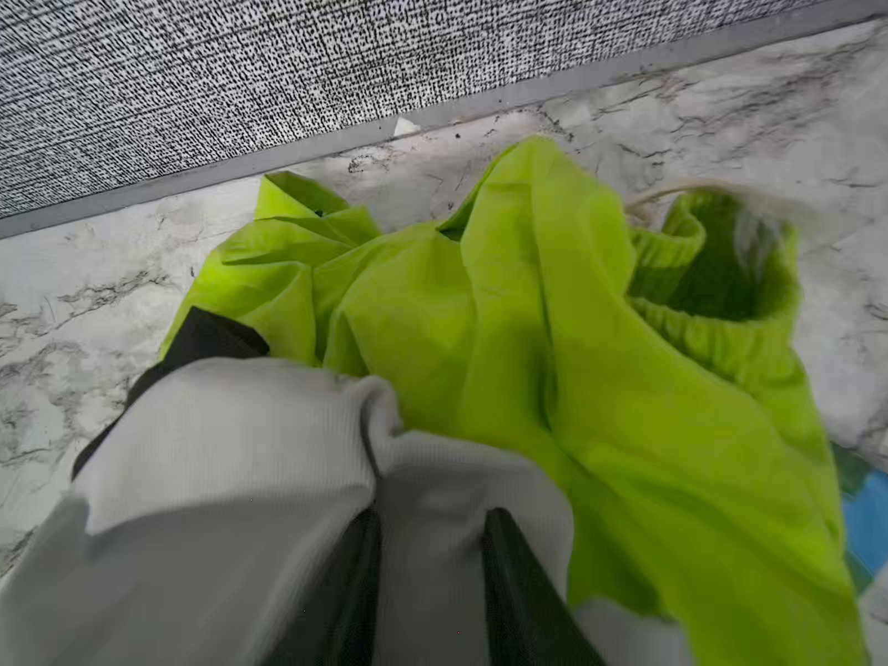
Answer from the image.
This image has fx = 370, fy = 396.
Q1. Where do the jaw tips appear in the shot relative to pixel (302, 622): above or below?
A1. above

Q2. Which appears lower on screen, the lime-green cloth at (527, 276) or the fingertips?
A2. the fingertips

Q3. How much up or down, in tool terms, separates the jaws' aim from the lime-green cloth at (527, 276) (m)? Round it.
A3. up 0.05 m

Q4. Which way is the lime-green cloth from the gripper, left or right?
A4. right

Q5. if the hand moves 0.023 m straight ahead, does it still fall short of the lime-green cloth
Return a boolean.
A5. true

